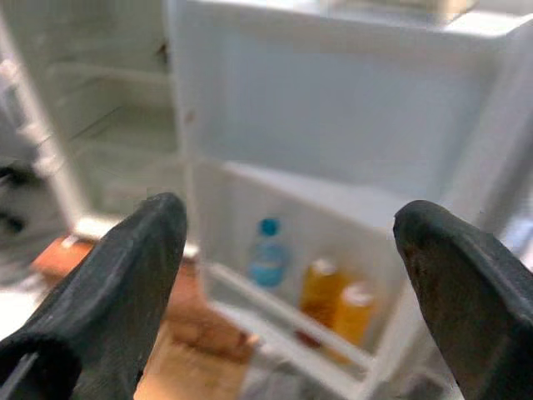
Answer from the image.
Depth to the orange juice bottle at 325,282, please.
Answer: 49.2 centimeters
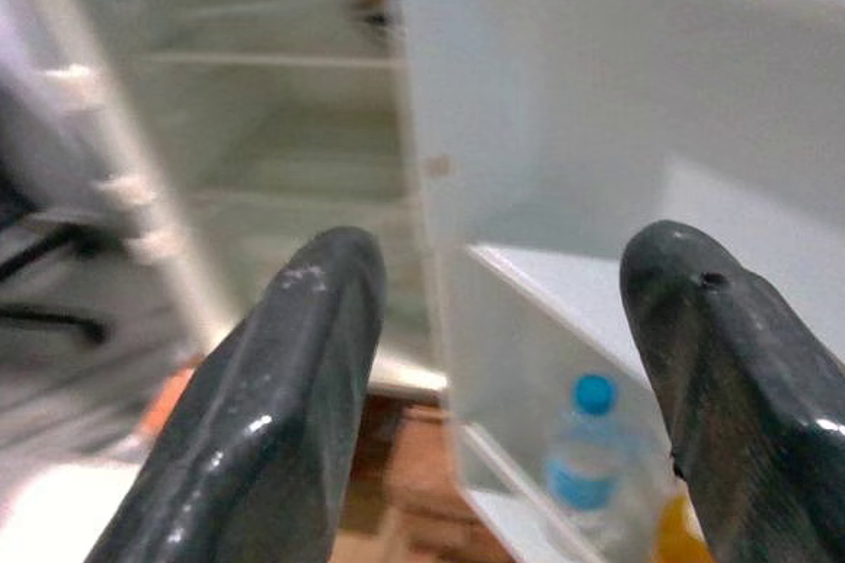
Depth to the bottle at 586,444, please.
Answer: 51.5 centimeters
